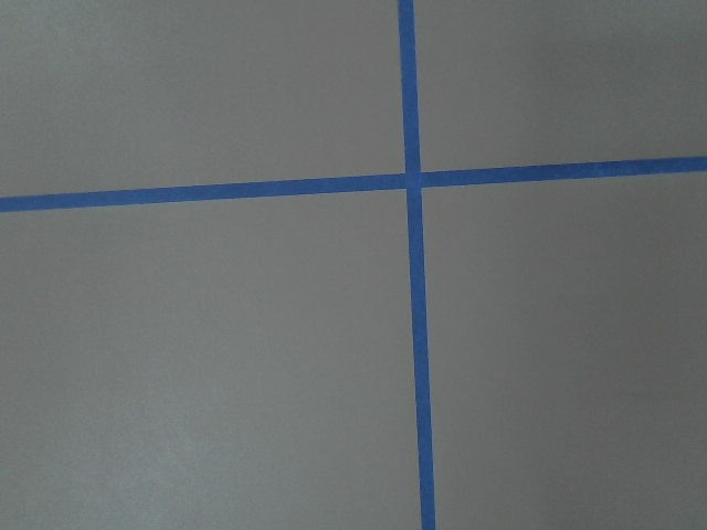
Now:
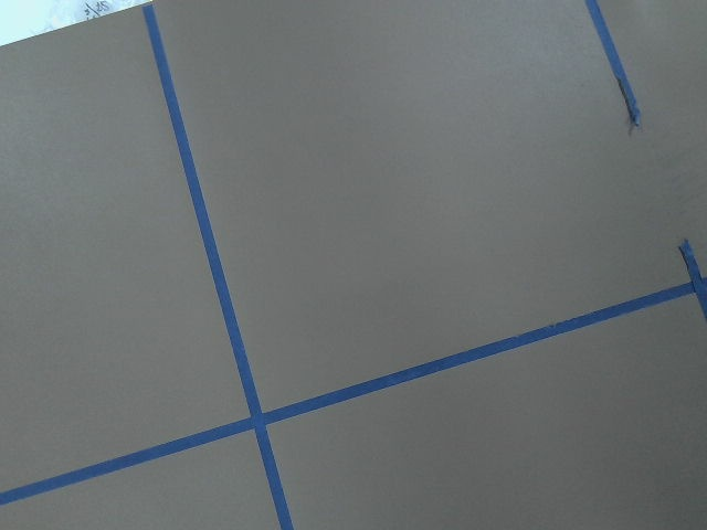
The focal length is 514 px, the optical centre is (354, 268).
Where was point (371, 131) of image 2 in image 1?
out of view
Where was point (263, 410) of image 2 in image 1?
[422, 170]
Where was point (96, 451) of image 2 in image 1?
[201, 165]
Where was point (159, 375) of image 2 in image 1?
[299, 87]
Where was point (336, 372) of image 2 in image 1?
[534, 141]
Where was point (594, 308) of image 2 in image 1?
out of view
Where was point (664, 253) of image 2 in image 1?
out of view
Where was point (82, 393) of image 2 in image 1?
[193, 86]
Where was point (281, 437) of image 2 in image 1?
[439, 207]
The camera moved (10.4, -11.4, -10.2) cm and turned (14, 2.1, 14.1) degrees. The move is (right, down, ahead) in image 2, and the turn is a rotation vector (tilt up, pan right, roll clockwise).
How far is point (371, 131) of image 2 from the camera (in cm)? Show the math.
Match in image 1: out of view, so can't triangulate
Estimated depth ≈ 46.9 cm
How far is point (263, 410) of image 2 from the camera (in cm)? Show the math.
Match in image 1: (422, 170)
Lens distortion: small
Corrected for the turn = (422, 170) rotated by (-14, -2.1, -14.1) degrees = (392, 285)
Disparity in x = 392 - 263 = 129 px
Pixels from centre = 392 - 354 = 38 px
Depth = (focal length * move right - pixels from centre * move ahead) / disparity = (514 * 10.4 - 38 * (-10.2)) / 129 = (5345.6 - (-387.6)) / 129 = 5733.2 / 129 = 44.4 cm
